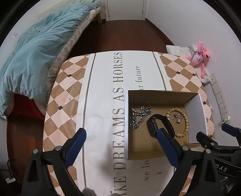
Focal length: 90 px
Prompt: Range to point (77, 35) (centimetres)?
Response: 48.7 centimetres

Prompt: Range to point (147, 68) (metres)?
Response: 0.281 metres

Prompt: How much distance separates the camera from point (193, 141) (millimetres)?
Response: 166 millimetres

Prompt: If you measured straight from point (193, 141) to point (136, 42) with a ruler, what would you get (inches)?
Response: 50.6 inches

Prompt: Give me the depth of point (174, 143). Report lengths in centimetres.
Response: 7.4 centimetres

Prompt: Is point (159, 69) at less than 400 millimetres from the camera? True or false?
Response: true

